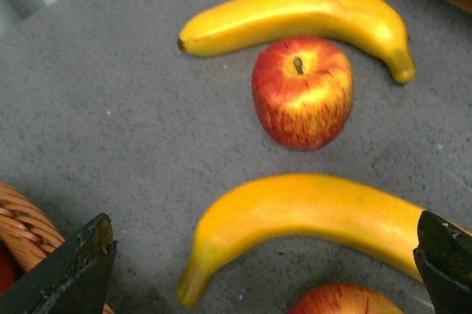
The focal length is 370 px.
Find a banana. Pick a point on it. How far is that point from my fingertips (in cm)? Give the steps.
Where the fingertips would meet: at (256, 217), depth ≈ 10.2 cm
Banana: at (331, 11), depth ≈ 28.6 cm
Ahead = object depth − fingertip depth = 28.6 − 10.2 = 18.4 cm
Right of the fingertips ≈ 7.5 cm
Down from the fingertips ≈ -12.3 cm
Straight-line distance = √(ahead² + right² + down²) = √(18.4² + 7.5² + (-12.3)²) = 23.4 cm
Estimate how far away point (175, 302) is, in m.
0.23
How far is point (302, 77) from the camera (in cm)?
22.6
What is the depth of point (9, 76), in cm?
37.4
